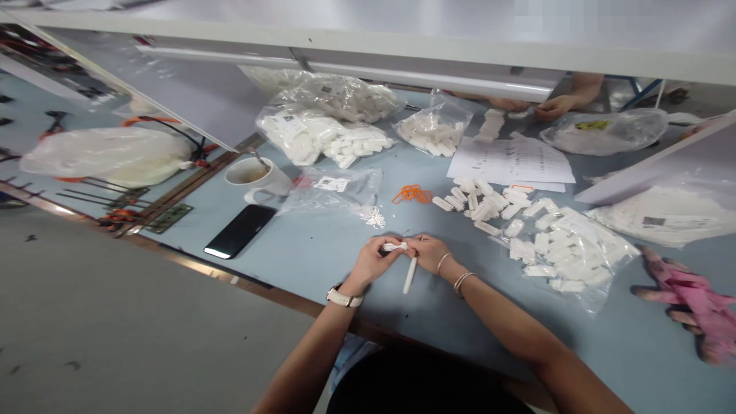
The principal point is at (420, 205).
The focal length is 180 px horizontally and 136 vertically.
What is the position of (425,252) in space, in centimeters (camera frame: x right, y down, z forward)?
(1.0, 11.7, 33.9)

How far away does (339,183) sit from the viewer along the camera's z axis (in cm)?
44.1

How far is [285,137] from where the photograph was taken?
46.8 centimetres

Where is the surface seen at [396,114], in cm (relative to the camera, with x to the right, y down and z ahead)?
(-8.5, -43.0, 65.6)

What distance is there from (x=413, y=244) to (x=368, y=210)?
17.2 centimetres

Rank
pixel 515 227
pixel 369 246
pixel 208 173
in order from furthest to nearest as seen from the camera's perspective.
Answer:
pixel 208 173 → pixel 515 227 → pixel 369 246

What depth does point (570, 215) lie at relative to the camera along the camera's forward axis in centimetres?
37.8

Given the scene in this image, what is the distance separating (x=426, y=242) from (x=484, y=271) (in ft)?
0.488

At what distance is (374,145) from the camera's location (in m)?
0.527

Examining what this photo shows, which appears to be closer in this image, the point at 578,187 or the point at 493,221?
the point at 493,221

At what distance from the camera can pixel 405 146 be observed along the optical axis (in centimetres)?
56.7

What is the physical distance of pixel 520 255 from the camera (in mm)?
379

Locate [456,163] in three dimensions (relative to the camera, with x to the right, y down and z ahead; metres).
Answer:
(0.102, -0.156, 0.524)

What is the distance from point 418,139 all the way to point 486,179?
245mm

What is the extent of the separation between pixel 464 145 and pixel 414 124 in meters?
0.166

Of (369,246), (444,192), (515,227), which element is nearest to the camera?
(369,246)

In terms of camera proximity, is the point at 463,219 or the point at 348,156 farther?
the point at 348,156

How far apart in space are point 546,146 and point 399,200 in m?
0.468

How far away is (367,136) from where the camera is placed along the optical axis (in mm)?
516

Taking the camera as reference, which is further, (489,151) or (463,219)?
(489,151)

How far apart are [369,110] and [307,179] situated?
0.392m

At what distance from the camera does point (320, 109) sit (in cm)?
51.2

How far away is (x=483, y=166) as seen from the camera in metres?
0.513
